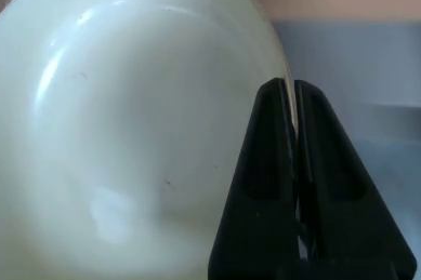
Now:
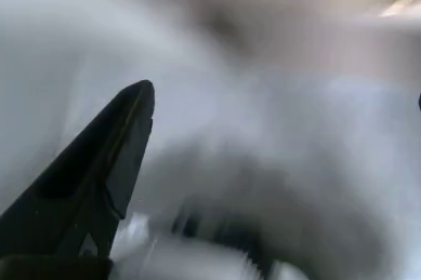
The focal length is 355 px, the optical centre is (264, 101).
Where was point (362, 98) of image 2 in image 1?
[370, 148]
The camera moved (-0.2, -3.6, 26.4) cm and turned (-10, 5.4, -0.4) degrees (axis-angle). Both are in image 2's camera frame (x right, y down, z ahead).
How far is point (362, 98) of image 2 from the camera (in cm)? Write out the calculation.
Match in image 1: (370, 148)
Lens distortion: small
Without the rotation = (370, 148) rotated by (10, -5.4, 0.4) degrees = (334, 86)
Shift in x = 334 - 362 = -28 px
Pixels from centre = 334 - 264 = 70 px
Depth = (focal length × move right - pixels from centre × move ahead) / shift = (355 × (-0.2) - 70 × 26.4) / (-28) = (-71 - 1848) / (-28) = -1919 / (-28) = 68.5 cm
